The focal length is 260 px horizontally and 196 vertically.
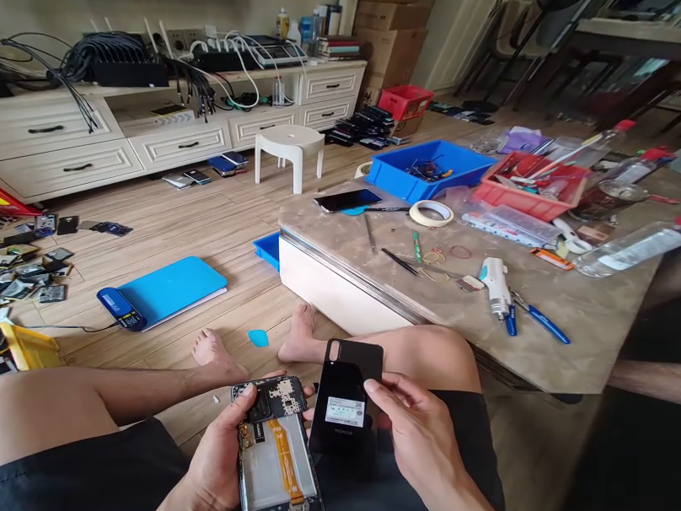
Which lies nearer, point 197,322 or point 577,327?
point 577,327

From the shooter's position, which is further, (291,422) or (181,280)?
(181,280)

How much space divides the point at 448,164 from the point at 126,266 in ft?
3.935

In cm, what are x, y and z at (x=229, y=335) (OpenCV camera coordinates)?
(-34.5, 32.9, 74.6)

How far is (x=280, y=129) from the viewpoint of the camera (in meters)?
1.253

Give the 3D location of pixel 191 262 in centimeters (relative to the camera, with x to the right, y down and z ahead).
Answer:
(-57.0, 3.6, 92.7)

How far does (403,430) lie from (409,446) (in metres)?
0.016

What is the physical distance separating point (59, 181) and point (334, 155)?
145.4 centimetres

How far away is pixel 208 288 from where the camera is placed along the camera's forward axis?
2.769 ft

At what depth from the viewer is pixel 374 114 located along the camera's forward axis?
190.3 cm

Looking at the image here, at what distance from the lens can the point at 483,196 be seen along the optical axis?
29.34 inches

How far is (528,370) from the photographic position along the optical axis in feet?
1.419

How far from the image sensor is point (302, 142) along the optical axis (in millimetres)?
1239

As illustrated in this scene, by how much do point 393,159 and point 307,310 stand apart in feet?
2.063

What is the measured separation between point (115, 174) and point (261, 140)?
0.700 metres

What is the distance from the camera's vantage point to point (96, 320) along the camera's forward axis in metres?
0.699

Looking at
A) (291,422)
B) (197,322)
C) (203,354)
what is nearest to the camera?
(291,422)

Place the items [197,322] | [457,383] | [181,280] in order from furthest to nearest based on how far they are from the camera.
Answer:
[181,280]
[197,322]
[457,383]

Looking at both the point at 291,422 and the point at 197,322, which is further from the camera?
the point at 197,322

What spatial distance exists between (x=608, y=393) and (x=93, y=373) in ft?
4.765

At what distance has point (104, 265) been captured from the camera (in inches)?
34.11

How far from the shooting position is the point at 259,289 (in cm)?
89.2

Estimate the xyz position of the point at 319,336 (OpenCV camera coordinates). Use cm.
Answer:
(-6.8, 33.0, 78.0)
